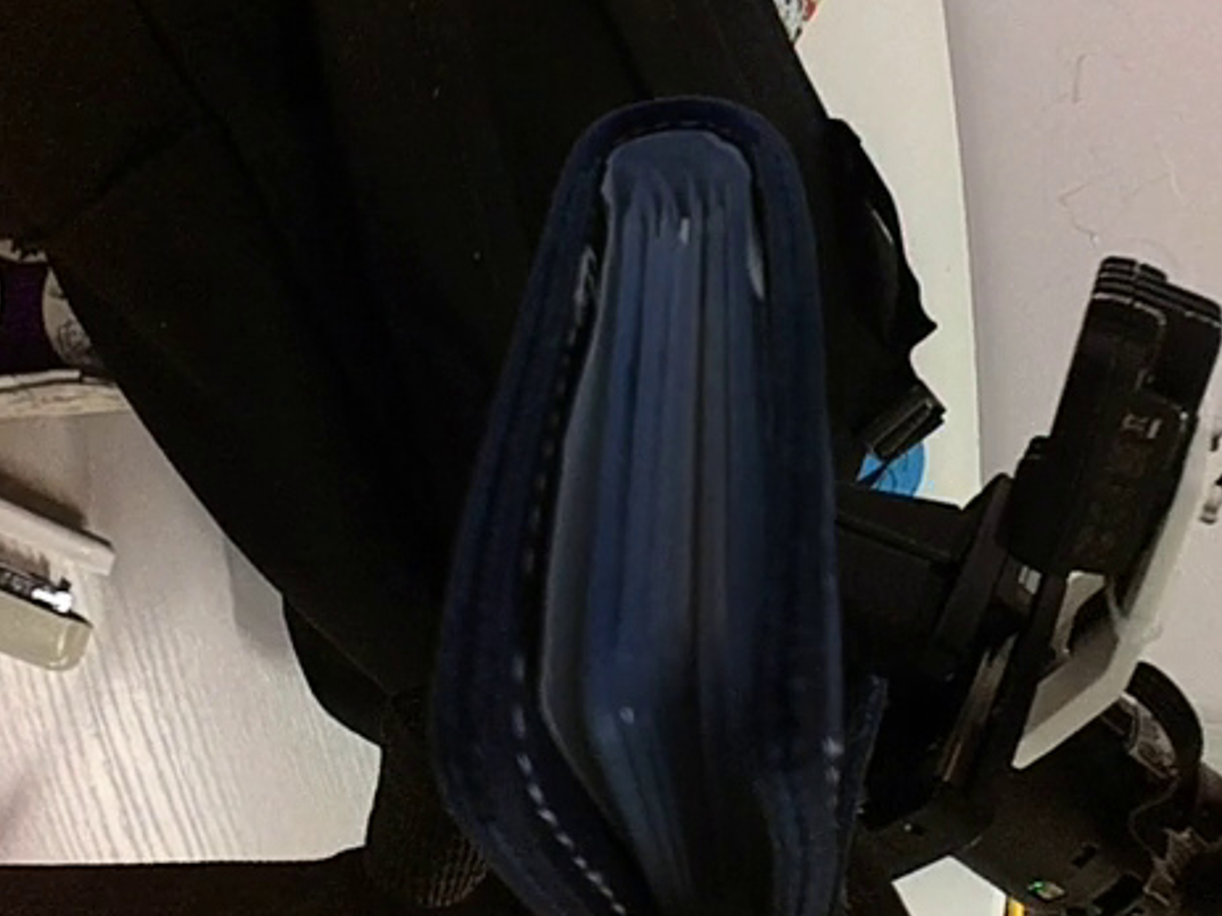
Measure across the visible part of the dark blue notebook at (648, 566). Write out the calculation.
True size: about 2.6 cm
Edge pixels: (451, 576), (836, 557)
Apparent size = sqrt((836 - 451)^2 + (576 - 557)^2) = 385 px
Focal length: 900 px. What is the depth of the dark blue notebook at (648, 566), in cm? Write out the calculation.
Distance = focal length * true size / apparent size = 900 * 2.6 / 385 = 6.1 cm
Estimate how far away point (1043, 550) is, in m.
0.147
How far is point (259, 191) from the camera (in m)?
0.170
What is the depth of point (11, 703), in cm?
19.2
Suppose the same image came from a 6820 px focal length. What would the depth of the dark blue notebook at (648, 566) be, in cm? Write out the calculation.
Distance = focal length * true size / apparent size = 6820 * 2.6 / 385 = 46.1 cm
